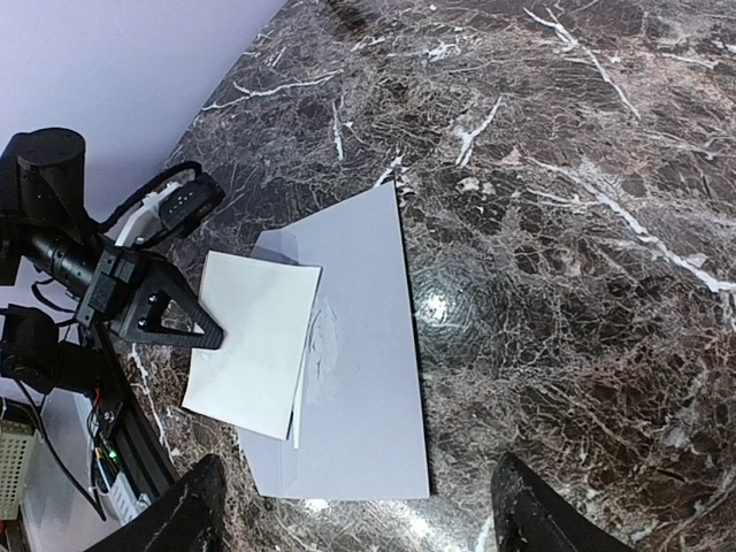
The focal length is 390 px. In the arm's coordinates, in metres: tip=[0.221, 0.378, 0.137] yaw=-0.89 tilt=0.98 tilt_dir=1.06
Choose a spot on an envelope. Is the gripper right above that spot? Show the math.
Envelope: pixel (357, 424)
Where the gripper would land: (473, 457)
Offset right in the picture ≈ -0.074 m
Offset up in the picture ≈ 0.024 m
Picture right, in the arm's axes = (cos(yaw), sin(yaw)) = (cos(-0.89), sin(-0.89)) = (0.629, -0.777)
Picture up, in the arm's axes = (-sin(yaw), cos(yaw)) = (0.777, 0.629)
Move = offset right * picture right + offset up * picture up = -0.074 * (0.629, -0.777) + 0.024 * (0.777, 0.629) = (-0.028, 0.073) m
New position = tip + move = (0.221, 0.378) + (-0.028, 0.073) = (0.193, 0.451) m
Distance to move = sqrt((-0.028)^2 + 0.073^2) = 0.078 m
Lined up (within 0.02 m)? 0.078 >= 0.02, so no
